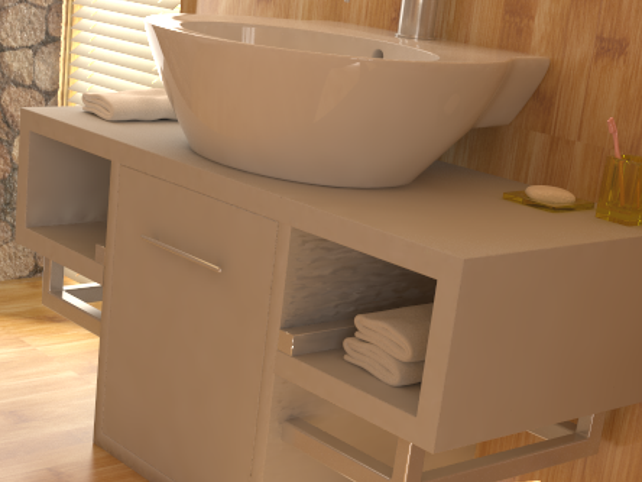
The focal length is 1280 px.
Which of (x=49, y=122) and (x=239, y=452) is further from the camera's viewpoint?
(x=49, y=122)

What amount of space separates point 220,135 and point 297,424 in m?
0.47

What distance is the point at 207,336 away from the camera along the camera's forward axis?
2047 mm

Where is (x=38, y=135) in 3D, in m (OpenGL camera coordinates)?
(-0.54, 0.20, -2.44)

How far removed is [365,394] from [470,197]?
403mm

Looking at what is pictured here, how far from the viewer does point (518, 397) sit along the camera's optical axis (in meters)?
1.79

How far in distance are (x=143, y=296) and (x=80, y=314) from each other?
0.27 m

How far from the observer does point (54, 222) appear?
2.51m

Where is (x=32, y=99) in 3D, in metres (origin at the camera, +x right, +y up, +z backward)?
(-0.72, 0.36, -3.18)

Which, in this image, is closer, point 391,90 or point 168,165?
point 391,90

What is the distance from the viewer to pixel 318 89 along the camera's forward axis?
188 centimetres

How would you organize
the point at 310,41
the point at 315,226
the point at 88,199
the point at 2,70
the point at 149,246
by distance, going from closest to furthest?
the point at 315,226 → the point at 149,246 → the point at 310,41 → the point at 88,199 → the point at 2,70

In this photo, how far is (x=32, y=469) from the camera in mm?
2192

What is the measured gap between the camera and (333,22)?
96.5 inches

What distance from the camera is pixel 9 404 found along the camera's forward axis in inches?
97.2

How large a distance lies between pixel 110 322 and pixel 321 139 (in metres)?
0.58

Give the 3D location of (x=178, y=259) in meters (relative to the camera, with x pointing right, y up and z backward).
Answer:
(-0.23, -0.03, -2.09)

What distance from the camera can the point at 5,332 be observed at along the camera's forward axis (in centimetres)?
289

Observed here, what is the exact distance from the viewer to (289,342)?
6.22 feet

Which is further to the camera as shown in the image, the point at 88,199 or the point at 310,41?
the point at 88,199

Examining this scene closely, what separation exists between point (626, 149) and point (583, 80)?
0.14m

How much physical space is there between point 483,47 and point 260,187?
1.70ft

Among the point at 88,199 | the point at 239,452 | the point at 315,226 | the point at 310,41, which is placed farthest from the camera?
the point at 88,199
